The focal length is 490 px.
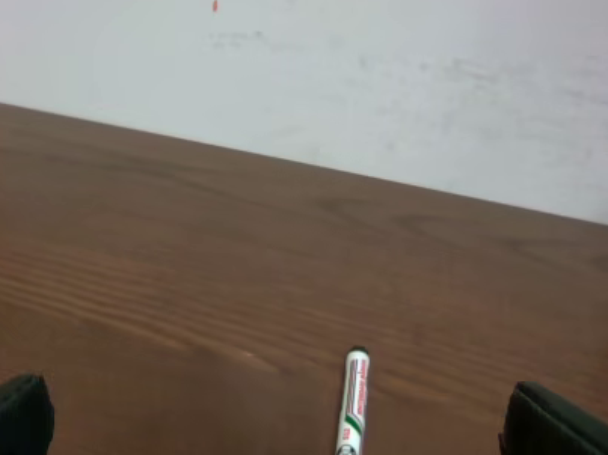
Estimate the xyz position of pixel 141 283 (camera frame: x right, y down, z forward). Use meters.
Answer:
(-0.131, 0.045, 0.385)

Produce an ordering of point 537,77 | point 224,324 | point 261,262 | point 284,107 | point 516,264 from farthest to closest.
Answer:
point 284,107 > point 537,77 > point 516,264 > point 261,262 > point 224,324

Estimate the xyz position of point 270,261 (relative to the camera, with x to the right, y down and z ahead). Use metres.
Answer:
(-0.031, 0.030, 0.440)

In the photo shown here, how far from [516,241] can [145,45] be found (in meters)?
0.501

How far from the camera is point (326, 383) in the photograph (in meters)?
0.325

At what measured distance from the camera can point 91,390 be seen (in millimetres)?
289

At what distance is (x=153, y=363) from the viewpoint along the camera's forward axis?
12.42 inches

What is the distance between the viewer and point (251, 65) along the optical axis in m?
0.597

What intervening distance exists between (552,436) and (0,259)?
1.375 feet

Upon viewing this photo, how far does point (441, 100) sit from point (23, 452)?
56.3cm

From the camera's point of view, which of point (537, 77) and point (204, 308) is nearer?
point (204, 308)

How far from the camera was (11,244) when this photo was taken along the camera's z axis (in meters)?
0.405

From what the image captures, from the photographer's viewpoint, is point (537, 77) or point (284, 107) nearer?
point (537, 77)

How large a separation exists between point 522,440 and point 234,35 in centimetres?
57.6

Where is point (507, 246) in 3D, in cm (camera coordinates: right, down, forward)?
(21.2, 2.0, 52.5)

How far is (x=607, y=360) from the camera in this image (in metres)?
0.388

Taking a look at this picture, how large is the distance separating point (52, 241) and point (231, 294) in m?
0.171

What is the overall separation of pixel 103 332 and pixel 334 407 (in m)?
0.166

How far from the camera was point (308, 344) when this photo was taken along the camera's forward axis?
354mm

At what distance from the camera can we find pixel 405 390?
33.0 centimetres

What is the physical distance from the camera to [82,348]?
31.6cm

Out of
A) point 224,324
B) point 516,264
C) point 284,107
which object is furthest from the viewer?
point 284,107

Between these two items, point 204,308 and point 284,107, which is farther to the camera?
point 284,107
